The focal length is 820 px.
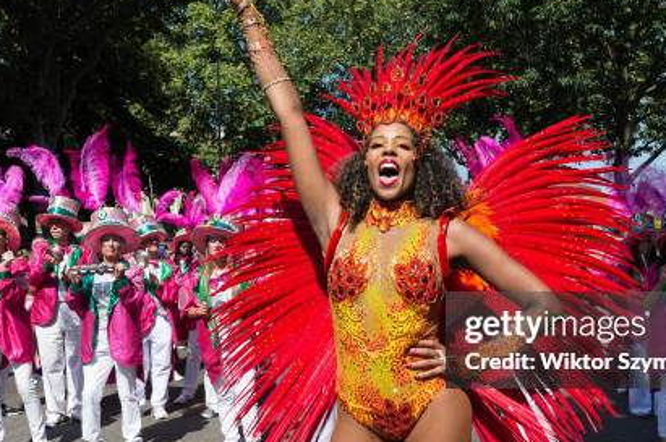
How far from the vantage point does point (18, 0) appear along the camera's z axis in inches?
616

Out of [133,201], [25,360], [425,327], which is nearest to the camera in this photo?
[425,327]

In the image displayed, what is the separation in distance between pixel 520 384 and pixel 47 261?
497 centimetres

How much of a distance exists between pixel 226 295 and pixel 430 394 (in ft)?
13.9

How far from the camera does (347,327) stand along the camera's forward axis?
8.96ft

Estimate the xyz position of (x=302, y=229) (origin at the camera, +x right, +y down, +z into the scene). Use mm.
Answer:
(-127, 34, 3384)

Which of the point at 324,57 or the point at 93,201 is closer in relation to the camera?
the point at 93,201

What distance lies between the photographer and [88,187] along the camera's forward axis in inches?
309

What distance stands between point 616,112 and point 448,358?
14482 mm

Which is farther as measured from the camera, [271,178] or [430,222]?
[271,178]

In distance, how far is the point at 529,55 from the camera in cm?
1527

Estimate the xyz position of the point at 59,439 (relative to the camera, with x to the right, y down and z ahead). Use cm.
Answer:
(-244, 195, 733)

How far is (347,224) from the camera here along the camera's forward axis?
2.85m

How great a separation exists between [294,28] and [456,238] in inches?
1087

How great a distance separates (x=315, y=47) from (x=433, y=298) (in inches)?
1031

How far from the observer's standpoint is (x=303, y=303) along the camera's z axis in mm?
3292

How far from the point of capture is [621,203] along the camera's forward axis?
345cm

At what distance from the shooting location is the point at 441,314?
277 centimetres

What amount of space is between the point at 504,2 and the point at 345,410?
42.5 feet

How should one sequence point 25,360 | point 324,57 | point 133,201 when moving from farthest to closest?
point 324,57 → point 133,201 → point 25,360

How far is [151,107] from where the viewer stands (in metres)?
26.3

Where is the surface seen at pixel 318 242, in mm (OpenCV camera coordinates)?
(-59, 86, 3336)

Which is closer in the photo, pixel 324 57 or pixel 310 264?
pixel 310 264
